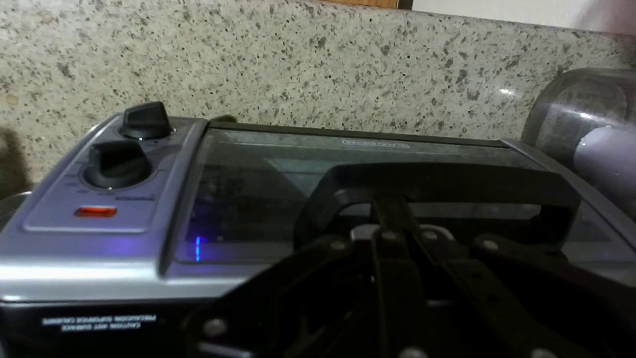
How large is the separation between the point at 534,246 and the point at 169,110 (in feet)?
1.049

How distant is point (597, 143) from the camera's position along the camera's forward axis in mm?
356

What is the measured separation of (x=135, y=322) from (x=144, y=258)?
0.033 meters

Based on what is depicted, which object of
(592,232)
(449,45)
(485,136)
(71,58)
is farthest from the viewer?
(485,136)

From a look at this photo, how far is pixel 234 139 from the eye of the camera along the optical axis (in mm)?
290

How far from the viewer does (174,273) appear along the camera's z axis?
0.589 feet

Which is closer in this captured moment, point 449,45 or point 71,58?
point 71,58

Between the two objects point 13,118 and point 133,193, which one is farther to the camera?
point 13,118

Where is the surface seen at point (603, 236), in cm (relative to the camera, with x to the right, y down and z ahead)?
(19.1, 3.9, 24.7)

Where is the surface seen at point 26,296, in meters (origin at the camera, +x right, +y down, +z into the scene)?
(-0.136, 0.054, 0.169)

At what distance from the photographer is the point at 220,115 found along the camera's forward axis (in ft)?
1.176

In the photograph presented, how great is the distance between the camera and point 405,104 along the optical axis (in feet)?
1.257

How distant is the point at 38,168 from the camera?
35.2 centimetres

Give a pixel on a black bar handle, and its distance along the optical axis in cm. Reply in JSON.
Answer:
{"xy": [447, 181], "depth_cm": 18.0}

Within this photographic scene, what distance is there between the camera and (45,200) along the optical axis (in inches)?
7.74

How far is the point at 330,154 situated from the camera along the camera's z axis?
0.964ft

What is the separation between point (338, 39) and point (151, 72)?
0.176 m

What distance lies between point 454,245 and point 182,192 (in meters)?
0.164
